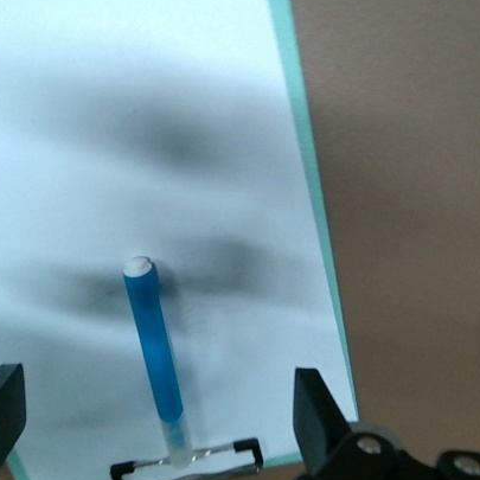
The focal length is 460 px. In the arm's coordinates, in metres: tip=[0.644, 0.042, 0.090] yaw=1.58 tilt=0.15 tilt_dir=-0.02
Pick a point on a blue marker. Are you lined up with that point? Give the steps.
Blue marker: pixel (141, 281)
Going straight down, the gripper lands at: (173, 276)
Gap right in the picture ≈ -0.016 m
Gap up in the picture ≈ 0.002 m
Picture right, in the arm's axes = (cos(yaw), sin(yaw)) = (cos(1.58), sin(1.58)) = (-0.009, 1.000)
Picture up, in the arm's axes = (-sin(yaw), cos(yaw)) = (-1.000, -0.009)
Move = gap right × picture right + gap up × picture up = -0.016 × (-0.009, 1.000) + 0.002 × (-1.000, -0.009) = (-0.002, -0.016) m
Goal = tip + move = (0.644, 0.042) + (-0.002, -0.016) = (0.642, 0.026) m
Length of the move = √((-0.002)² + (-0.016)²) = 0.016 m
Lined up (within 0.02 m)? 0.016 < 0.02, so yes
